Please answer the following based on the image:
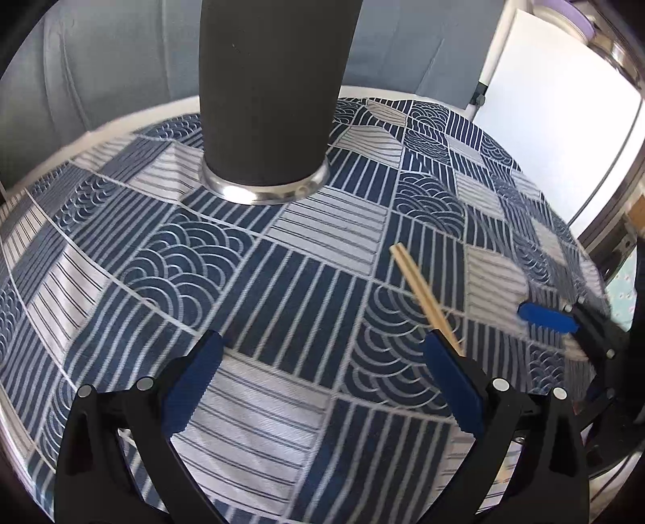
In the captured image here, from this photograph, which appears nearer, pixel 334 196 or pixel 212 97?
pixel 212 97

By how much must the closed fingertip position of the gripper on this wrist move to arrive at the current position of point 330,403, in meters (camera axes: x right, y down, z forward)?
(0.004, 0.035, -0.022)

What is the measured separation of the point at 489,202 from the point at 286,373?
29.7cm

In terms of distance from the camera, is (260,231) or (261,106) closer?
(261,106)

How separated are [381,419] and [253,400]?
65 mm

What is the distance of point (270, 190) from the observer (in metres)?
0.176

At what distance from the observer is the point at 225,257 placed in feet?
0.478

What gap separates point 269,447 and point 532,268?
292 mm

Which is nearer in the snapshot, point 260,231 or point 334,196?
point 260,231

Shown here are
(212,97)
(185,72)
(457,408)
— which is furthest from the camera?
(185,72)

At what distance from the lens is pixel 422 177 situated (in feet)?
0.792

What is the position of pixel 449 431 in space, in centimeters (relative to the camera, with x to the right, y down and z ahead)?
(7.4, 9.7, 10.5)

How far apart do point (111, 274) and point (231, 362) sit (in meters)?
0.103

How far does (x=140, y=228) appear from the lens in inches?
5.71

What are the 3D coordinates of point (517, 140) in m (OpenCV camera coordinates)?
(0.597, -0.374, 0.512)

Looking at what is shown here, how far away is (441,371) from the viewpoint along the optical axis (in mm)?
89

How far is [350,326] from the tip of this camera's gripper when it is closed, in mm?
17

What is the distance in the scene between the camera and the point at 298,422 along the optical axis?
0.101m

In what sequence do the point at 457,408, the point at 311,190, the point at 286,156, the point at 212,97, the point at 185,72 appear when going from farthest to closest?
the point at 185,72
the point at 311,190
the point at 286,156
the point at 212,97
the point at 457,408

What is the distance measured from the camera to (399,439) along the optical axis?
0.101 metres

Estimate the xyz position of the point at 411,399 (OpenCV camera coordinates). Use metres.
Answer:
(0.049, 0.075, 0.115)

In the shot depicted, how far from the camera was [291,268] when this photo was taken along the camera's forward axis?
15.0cm

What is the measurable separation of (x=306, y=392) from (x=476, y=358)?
11.3 centimetres

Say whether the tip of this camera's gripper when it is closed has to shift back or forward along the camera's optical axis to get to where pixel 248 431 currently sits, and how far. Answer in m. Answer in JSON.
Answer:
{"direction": "back", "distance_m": 0.037}

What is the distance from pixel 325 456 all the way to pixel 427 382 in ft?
0.229

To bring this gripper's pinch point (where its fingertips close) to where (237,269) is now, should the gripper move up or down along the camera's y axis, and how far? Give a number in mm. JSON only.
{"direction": "up", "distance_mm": 31}

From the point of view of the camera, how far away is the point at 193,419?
90 mm
